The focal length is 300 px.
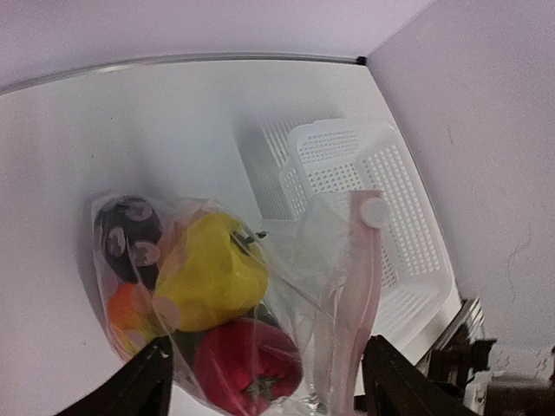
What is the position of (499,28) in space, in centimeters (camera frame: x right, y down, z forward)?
(50.4, -38.2, 42.5)

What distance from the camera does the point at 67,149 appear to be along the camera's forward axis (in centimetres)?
32.9

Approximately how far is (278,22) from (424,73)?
392 millimetres

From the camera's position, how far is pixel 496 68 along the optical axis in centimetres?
46.9

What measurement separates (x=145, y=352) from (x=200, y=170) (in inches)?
13.95

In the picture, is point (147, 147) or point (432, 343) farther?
point (432, 343)

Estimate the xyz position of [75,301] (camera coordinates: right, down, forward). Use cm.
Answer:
(-23.3, 11.8, 28.9)

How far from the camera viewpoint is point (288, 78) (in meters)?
0.554

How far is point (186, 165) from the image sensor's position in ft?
1.331

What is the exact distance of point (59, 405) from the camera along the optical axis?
0.777 ft

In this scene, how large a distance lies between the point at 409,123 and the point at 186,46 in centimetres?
57.2

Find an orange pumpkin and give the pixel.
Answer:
[126, 312]

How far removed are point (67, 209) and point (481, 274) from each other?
34.90 inches

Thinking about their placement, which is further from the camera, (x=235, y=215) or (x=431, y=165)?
(x=431, y=165)

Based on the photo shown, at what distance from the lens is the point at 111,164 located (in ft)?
1.165

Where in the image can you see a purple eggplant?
[126, 234]

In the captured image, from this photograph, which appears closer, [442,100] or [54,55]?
[54,55]

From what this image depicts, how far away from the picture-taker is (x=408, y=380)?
64mm

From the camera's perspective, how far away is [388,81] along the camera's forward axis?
2.319 feet

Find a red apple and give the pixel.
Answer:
(248, 368)

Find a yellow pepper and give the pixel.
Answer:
[208, 268]
